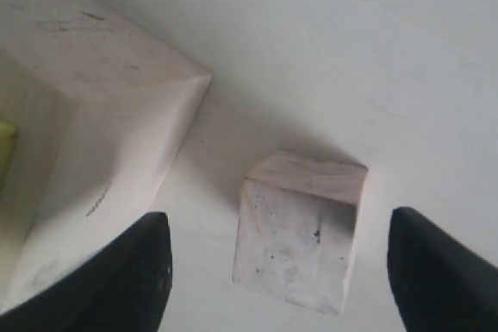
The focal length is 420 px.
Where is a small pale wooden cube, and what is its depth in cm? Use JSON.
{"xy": [299, 200], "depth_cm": 13.5}
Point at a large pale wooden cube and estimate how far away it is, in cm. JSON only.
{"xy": [100, 98], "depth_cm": 11.7}
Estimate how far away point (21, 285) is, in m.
0.135
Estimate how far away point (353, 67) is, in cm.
16.0
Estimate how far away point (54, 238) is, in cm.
13.7
